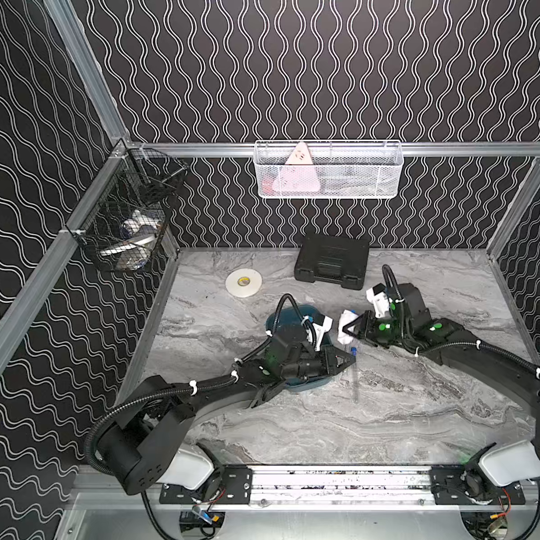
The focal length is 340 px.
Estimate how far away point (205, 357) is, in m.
0.97
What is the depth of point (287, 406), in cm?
87.9
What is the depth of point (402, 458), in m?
0.80
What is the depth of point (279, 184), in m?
0.91
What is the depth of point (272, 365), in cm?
68.2
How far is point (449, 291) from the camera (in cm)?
112.1
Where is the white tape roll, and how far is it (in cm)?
(243, 282), 113.6 cm
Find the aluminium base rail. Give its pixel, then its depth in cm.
(393, 481), 77.2 cm
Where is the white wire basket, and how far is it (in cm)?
(286, 169), 91.3 cm
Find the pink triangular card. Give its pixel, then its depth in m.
(299, 174), 0.880 m
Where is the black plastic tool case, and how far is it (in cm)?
(343, 261), 113.1 cm
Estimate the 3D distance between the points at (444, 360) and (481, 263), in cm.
72.8
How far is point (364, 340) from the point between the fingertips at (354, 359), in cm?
8.5
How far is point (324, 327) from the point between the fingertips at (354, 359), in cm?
11.1
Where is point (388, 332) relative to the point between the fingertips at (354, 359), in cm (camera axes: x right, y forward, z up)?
6.4, -8.2, 7.6
